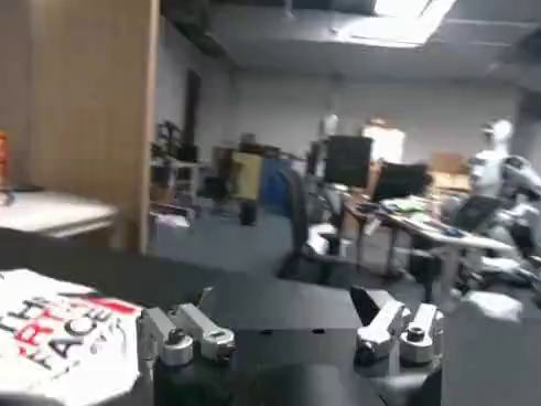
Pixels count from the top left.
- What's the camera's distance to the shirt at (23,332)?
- 378 mm.
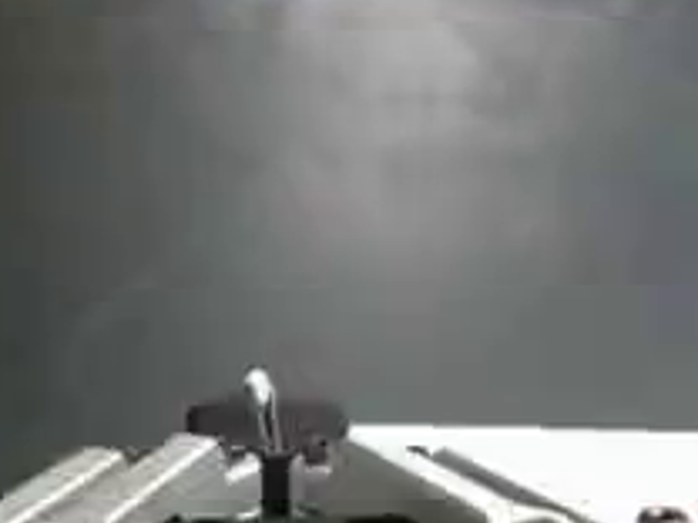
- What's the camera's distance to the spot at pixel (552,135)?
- 393 mm.
